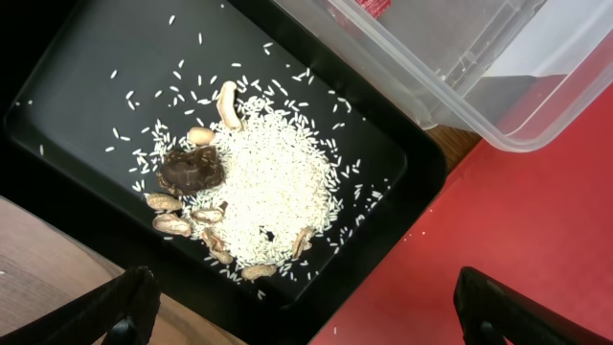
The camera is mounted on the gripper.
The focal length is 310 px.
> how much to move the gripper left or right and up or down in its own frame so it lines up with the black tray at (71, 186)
left by 166 mm, down by 32 mm
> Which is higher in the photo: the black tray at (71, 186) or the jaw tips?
the black tray at (71, 186)
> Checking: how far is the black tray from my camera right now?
~217 mm
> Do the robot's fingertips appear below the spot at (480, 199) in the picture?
yes
